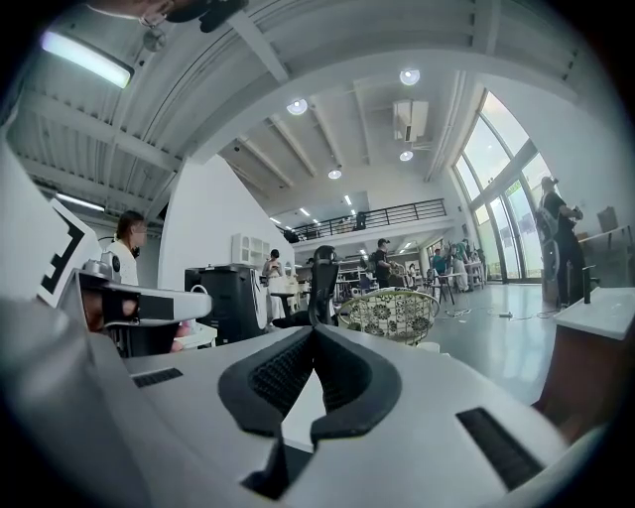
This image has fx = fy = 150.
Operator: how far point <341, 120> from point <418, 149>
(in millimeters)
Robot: 2825 millimeters
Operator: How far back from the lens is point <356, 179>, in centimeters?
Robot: 581.1 centimeters
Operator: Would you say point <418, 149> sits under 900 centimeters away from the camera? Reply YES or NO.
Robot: YES
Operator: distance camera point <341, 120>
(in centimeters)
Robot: 395.2 centimeters
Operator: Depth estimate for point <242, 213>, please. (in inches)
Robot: 131.2 inches
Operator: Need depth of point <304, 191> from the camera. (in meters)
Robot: 6.616 meters
